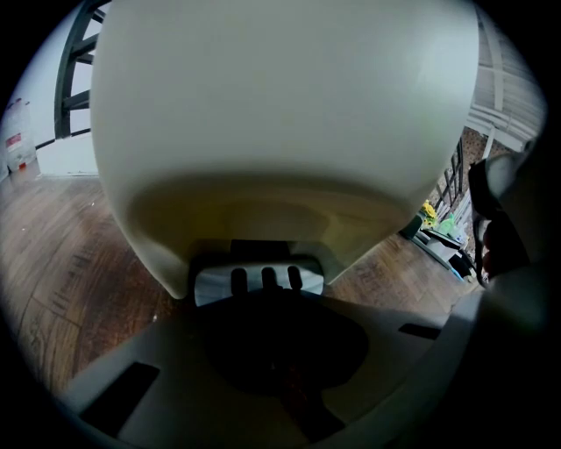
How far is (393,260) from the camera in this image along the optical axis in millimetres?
272

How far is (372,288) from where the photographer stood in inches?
7.47

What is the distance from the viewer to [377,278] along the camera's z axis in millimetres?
211

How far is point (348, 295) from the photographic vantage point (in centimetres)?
17.3
